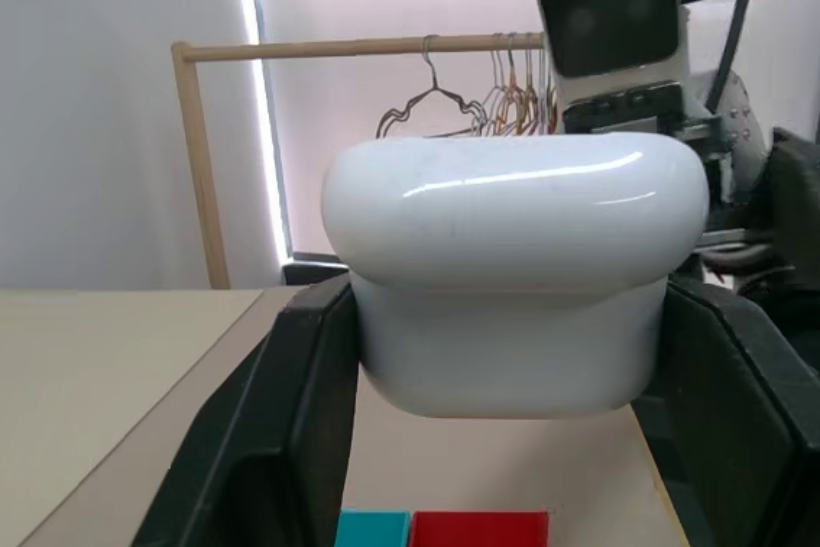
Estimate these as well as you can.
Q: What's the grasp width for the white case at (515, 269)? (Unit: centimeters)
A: 4.9 centimeters, roughly.
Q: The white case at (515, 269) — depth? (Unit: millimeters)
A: It's about 79 millimeters away.
